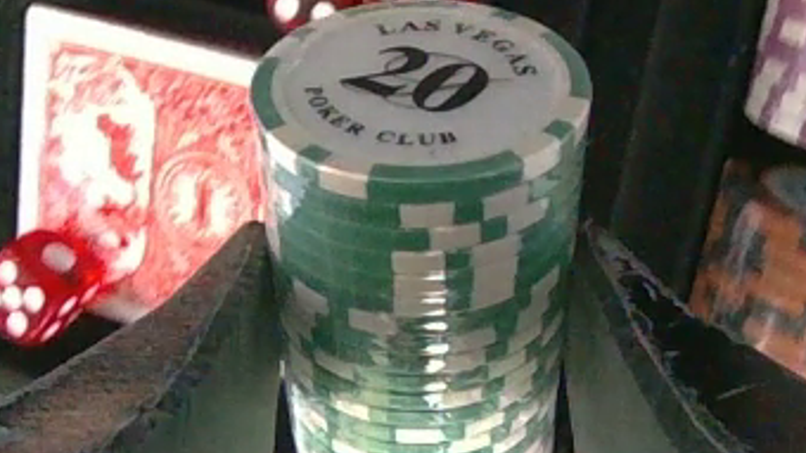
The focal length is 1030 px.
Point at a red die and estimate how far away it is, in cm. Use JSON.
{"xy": [46, 271], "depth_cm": 20.8}
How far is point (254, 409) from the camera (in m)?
0.12
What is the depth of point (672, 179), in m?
0.18
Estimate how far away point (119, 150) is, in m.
0.21
